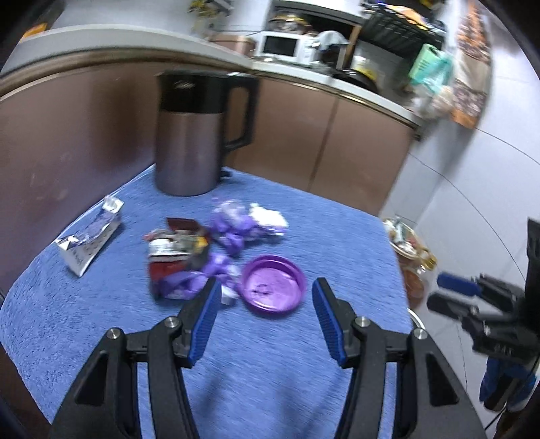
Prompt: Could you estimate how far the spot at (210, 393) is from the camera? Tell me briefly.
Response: Roughly 0.146 meters.

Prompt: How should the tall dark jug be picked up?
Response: By its handle, kept level

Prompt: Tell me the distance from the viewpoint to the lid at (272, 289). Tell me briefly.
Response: Close to 0.256 meters.

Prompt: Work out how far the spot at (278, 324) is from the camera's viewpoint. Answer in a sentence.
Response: The spot at (278, 324) sits about 0.224 meters away.

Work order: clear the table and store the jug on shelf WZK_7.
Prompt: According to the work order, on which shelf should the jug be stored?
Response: Shelf WZK_7

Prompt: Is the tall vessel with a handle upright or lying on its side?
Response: Upright

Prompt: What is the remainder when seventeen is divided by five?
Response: The remainder is two.

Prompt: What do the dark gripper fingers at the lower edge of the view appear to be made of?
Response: They appear to be made of black plastic.

